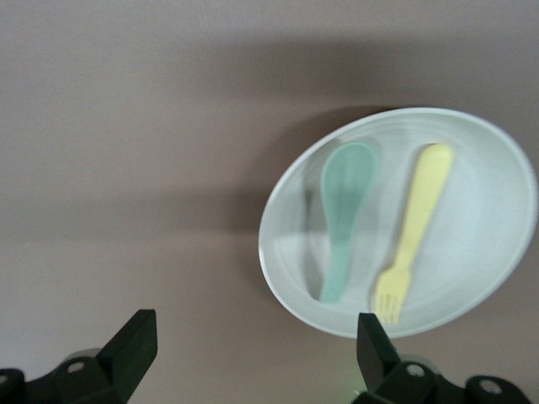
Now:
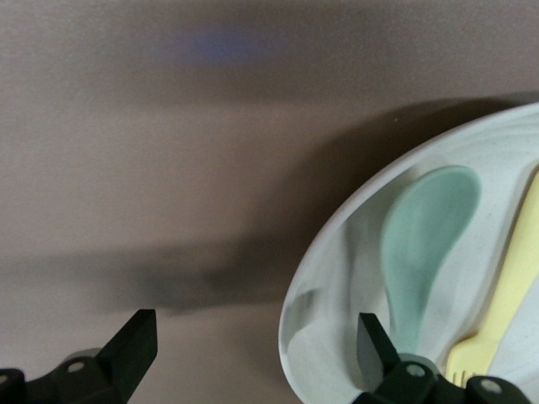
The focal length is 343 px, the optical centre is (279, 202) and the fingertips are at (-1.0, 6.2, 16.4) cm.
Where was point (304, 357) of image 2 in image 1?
[276, 267]
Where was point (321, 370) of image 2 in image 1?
[288, 279]
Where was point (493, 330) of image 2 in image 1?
[405, 262]
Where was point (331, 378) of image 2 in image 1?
[295, 287]
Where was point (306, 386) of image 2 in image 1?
[279, 290]
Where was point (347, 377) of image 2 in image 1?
[306, 288]
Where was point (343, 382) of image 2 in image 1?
[304, 291]
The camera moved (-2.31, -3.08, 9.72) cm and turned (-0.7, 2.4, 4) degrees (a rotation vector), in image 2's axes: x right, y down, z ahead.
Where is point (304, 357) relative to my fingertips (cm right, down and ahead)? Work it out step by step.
Match in image 1: (276, 267)
Lens distortion: small
Without the rotation = (276, 267) rotated by (0.7, -2.4, -4) degrees = (266, 263)
Shift in y = 263 - 357 = -94 px
Pixels from centre = 263 - 202 = 61 px
Depth = (focal length * move down - pixels from centre * move ahead) / shift = (343 * (-3.08) - 61 * 9.72) / (-94) = (-1056.44 - 592.92) / (-94) = -1649.36 / (-94) = 17.5 cm
Right of the camera = (x - centre x) * depth / focal length = (304 - 279) * 17.5 / 343 = 1.3 cm
Down from the camera = (y - centre y) * depth / focal length = (357 - 202) * 17.5 / 343 = 7.9 cm
Offset = (right, down, depth) - fingertips = (1.3, 7.9, 17.5) - (-1.0, 6.2, 16.4) = (2.3, 1.7, 1.1) cm
Between the fingers? no
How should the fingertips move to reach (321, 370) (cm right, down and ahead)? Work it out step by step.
Match in image 1: (288, 279)
Lens distortion: small
Without the rotation = (288, 279) rotated by (0.7, -2.4, -4) degrees = (279, 274)
Shift in y = 274 - 370 = -96 px
Pixels from centre = 274 - 202 = 72 px
Depth = (focal length * move down - pixels from centre * move ahead) / shift = (343 * (-3.08) - 72 * 9.72) / (-96) = (-1056.44 - 699.84) / (-96) = -1756.28 / (-96) = 18.3 cm
Right of the camera = (x - centre x) * depth / focal length = (321 - 279) * 18.3 / 343 = 2.2 cm
Down from the camera = (y - centre y) * depth / focal length = (370 - 202) * 18.3 / 343 = 9.0 cm
Offset = (right, down, depth) - fingertips = (2.2, 9.0, 18.3) - (-1.0, 6.2, 16.4) = (3.2, 2.8, 1.9) cm
Between the fingers? no
